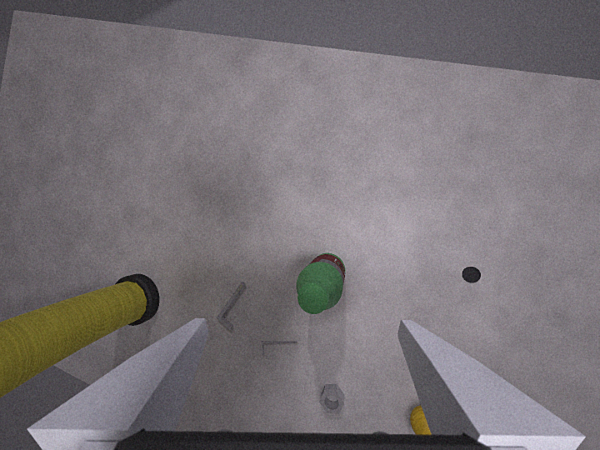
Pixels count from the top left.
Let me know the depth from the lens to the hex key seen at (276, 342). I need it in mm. 383 mm
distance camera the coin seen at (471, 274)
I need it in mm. 321 mm
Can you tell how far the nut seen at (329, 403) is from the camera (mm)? 361 mm
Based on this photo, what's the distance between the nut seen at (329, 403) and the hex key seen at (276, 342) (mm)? 119 mm
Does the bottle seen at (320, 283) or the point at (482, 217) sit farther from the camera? the point at (482, 217)
